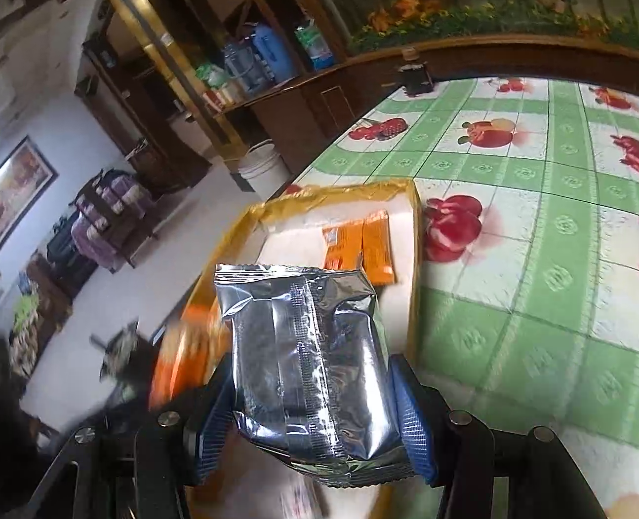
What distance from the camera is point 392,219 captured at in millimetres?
276

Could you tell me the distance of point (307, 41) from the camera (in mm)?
1204

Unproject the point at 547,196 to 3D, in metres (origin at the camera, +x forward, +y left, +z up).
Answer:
(0.216, -0.207, 0.062)

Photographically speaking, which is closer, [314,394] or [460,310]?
[314,394]

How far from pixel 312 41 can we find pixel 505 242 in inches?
56.75

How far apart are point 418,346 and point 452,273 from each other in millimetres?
65

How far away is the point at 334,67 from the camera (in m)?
1.217

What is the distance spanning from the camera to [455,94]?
0.437 metres

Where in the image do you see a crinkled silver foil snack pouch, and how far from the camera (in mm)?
[304, 365], 100 mm

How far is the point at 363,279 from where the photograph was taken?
12.4 centimetres

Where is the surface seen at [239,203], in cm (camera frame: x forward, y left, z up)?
(237.2, 64.3, 45.8)

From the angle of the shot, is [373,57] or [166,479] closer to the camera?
[166,479]

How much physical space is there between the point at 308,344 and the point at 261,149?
6.628 feet

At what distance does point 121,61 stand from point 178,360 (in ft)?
13.617

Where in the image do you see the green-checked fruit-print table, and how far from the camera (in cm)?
(551, 277), 17.0 cm

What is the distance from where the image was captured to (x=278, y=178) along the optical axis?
1902mm

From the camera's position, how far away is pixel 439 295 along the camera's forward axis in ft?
0.677

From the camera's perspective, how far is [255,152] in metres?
1.960

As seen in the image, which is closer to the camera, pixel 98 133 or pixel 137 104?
pixel 137 104
